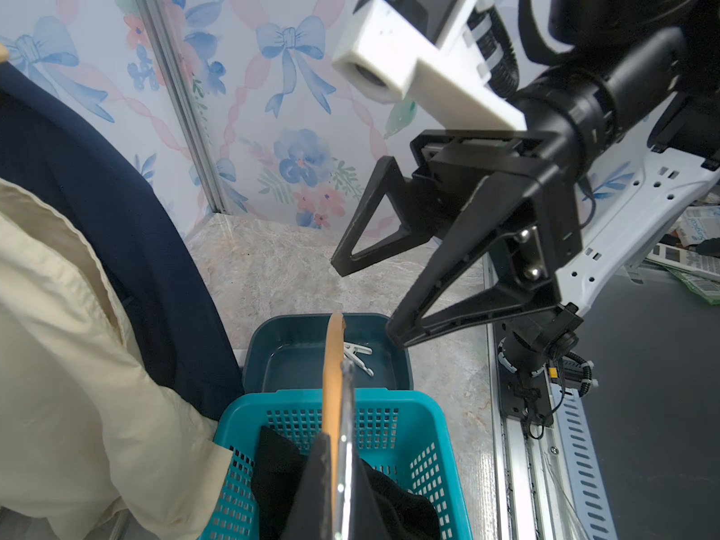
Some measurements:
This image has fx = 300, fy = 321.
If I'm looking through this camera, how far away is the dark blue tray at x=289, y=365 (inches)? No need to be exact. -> 20 in
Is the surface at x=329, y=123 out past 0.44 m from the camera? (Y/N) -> Y
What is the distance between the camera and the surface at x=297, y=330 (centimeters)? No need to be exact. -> 52 cm
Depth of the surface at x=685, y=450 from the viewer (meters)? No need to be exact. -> 0.44 m
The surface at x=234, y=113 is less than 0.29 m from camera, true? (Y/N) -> N
